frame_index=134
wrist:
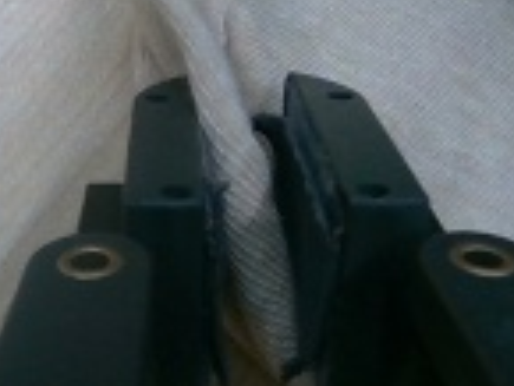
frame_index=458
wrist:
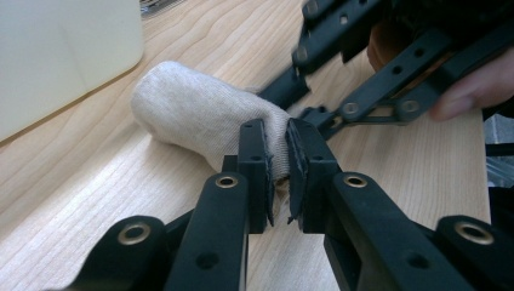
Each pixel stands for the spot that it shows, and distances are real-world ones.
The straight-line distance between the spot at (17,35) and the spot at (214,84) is 83 mm.
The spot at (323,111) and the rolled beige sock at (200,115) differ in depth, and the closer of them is the rolled beige sock at (200,115).
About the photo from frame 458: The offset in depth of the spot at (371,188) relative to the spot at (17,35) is -39 mm.
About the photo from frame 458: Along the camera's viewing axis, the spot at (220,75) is 188 mm out.
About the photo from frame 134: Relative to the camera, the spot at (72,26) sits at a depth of 118 mm.
